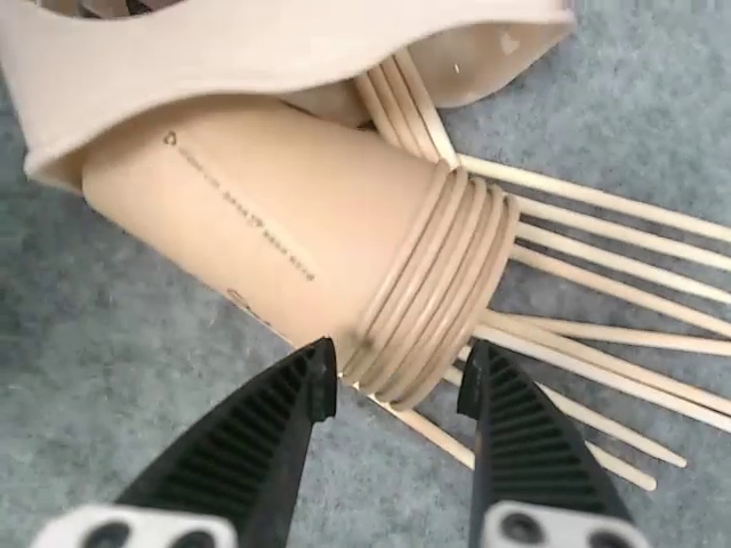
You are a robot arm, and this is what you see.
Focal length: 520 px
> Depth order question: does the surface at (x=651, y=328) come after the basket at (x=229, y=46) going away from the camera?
Yes.
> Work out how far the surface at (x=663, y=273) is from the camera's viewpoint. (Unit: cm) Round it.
22 centimetres.
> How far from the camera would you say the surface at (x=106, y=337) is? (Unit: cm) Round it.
19 centimetres.
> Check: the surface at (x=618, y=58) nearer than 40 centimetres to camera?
Yes.
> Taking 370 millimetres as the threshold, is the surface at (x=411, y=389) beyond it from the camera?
No.
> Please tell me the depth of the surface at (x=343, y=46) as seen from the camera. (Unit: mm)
147 millimetres.
